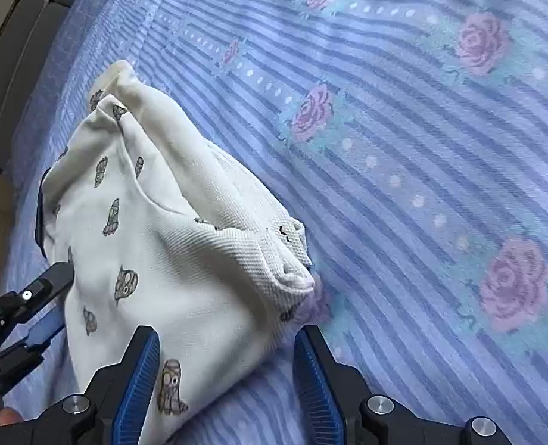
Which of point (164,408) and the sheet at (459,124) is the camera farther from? point (164,408)
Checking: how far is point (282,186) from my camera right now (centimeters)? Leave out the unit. 13.2
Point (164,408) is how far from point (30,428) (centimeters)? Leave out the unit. 7.0
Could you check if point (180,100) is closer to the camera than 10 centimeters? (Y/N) N
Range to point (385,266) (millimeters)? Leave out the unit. 101
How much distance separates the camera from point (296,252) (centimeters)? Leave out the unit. 11.6
